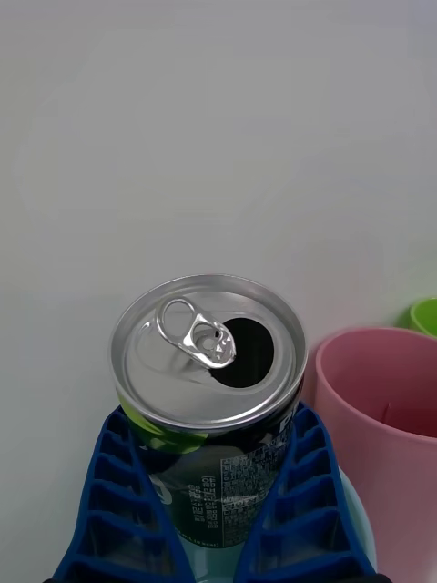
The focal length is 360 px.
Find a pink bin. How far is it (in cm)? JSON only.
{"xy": [378, 404], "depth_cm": 42.0}
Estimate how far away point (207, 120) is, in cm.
23.4
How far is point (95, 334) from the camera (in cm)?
24.2
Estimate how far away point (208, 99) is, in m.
0.23
